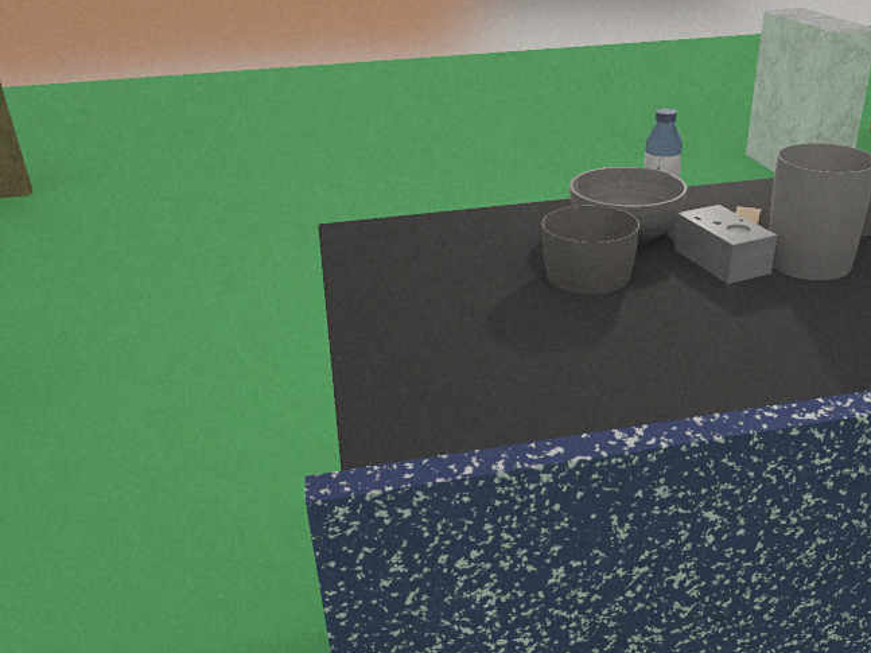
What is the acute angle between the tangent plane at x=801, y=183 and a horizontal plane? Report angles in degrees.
89
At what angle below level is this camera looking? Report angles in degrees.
29
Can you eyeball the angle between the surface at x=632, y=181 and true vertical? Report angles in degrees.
10
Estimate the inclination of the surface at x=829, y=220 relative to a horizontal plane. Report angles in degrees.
88
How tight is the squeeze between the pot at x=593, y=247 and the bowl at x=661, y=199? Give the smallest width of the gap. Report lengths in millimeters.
11
